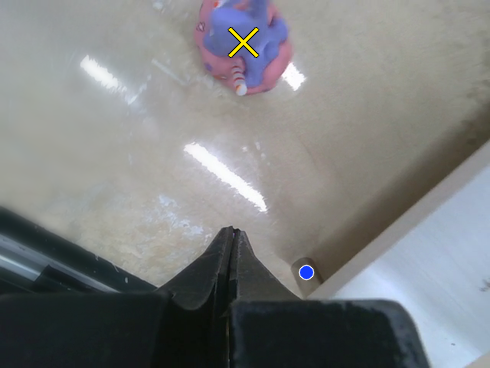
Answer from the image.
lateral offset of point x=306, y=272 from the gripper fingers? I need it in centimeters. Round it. Around 6 cm to the right.
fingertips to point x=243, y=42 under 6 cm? No
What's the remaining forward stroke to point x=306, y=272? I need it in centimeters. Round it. Estimated 4 cm.
